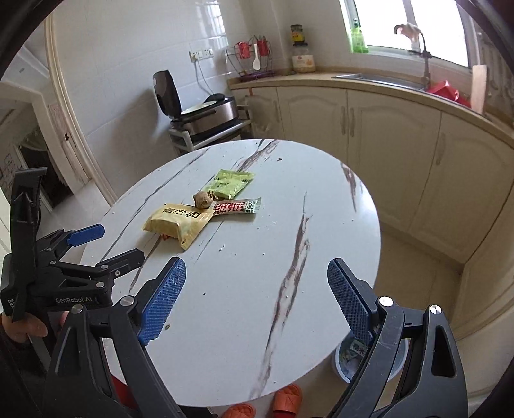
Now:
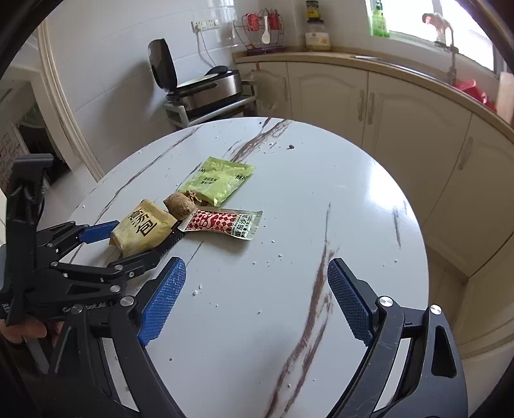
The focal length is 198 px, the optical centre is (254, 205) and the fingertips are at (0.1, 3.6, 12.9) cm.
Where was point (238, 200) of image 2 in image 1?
[245, 194]
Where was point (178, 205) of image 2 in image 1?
[203, 198]
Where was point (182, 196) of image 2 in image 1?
[205, 193]
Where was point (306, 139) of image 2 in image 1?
[291, 152]
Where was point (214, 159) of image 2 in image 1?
[224, 170]
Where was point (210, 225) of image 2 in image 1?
[228, 210]
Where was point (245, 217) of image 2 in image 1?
[250, 202]
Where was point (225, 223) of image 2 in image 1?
[238, 207]
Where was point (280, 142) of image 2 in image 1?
[272, 156]
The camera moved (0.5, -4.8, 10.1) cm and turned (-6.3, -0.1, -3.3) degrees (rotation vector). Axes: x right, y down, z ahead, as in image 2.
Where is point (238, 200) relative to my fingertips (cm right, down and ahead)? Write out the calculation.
Same point in image 1: (245, 194)
Lens distortion: small
With the camera's turn undone = (245, 194) rotated by (6.3, 0.1, 3.3) degrees = (247, 171)
Shift in y = 171 − 200 = -29 px
Pixels from centre = 171 − 205 = -34 px
Depth = (focal length × move down − pixels from centre × move ahead) / shift = (198 × (-4.8) − (-34) × 10.1) / (-29) = (-950.4 − (-343.4)) / (-29) = -607 / (-29) = 20.9 cm
Right of the camera = (x − centre x) × depth / focal length = (238 − 254) × 20.9 / 198 = -1.7 cm
Down from the camera = (y − centre y) × depth / focal length = (200 − 205) × 20.9 / 198 = -0.5 cm
From the fingertips = (right, down, depth) − fingertips = (-1.7, -0.5, 20.9) − (0.1, 3.6, 12.9) = (-1.8, -4.1, 8.0) cm
Would closing now pinch that exact spot? no
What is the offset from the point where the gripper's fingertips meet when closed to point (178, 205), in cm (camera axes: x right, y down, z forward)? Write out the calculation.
Same point in image 1: (203, 198)
Lens distortion: small
With the camera's turn undone = (203, 198) rotated by (6.3, 0.1, 3.3) degrees = (204, 173)
Shift in y = 173 − 205 = -32 px
Pixels from centre = 173 − 205 = -32 px
Depth = (focal length × move down − pixels from centre × move ahead) / shift = (198 × (-4.8) − (-32) × 10.1) / (-32) = (-950.4 − (-323.2)) / (-32) = -627.2 / (-32) = 19.6 cm
Right of the camera ≈ -7.9 cm
Down from the camera ≈ 0.0 cm
From the fingertips = (right, down, depth) − fingertips = (-7.9, 0.0, 19.6) − (0.1, 3.6, 12.9) = (-8.0, -3.6, 6.7) cm
Would closing now pinch that exact spot? no
